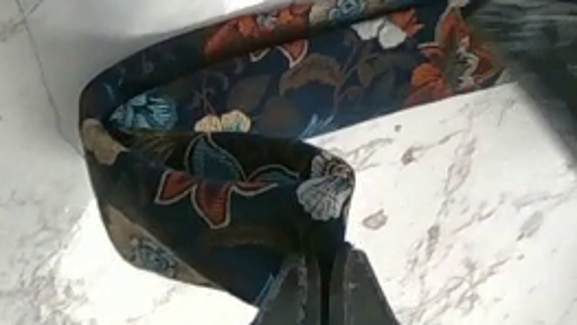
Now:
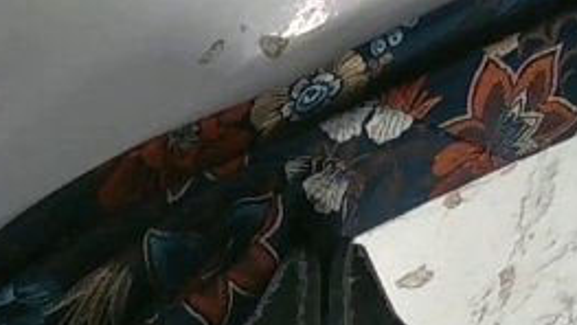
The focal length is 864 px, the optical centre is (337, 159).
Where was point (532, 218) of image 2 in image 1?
[454, 185]
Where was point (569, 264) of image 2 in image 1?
[474, 233]
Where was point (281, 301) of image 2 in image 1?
on the gripper
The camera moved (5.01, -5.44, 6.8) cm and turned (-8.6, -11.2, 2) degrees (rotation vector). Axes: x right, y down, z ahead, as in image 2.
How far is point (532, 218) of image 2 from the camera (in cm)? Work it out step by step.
In image 1: (454, 185)
Lens distortion: small
Without the rotation = (454, 185) rotated by (8.6, 11.2, -2) degrees = (633, 45)
Disparity in y = 45 - 218 = -173 px
Pixels from centre = 45 - 159 = -114 px
Depth = (focal length * move down - pixels from centre * move ahead) / disparity = (864 * (-5.44) - (-114) * 6.8) / (-173) = (-4700.16 - (-775.2)) / (-173) = -3924.96 / (-173) = 22.7 cm
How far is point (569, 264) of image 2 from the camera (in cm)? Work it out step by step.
In image 1: (474, 233)
Lens distortion: small
Without the rotation = (474, 233) rotated by (8.6, 11.2, -2) degrees = (655, 95)
Disparity in y = 95 - 264 = -169 px
Pixels from centre = 95 - 159 = -64 px
Depth = (focal length * move down - pixels from centre * move ahead) / disparity = (864 * (-5.44) - (-64) * 6.8) / (-169) = (-4700.16 - (-435.2)) / (-169) = -4264.96 / (-169) = 25.2 cm
